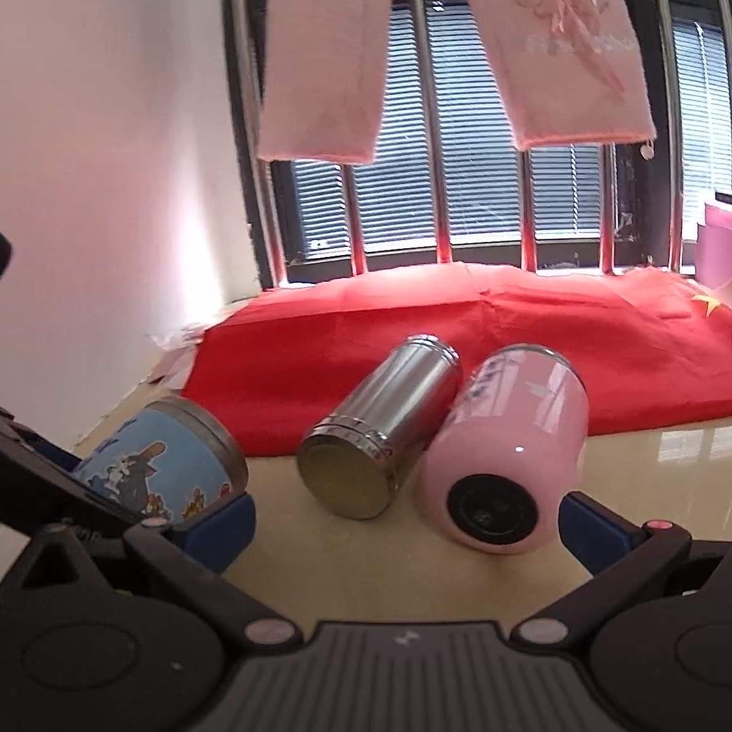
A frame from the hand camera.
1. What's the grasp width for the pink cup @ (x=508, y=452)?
7.4 centimeters
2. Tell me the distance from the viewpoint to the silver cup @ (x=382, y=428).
26.5 centimeters
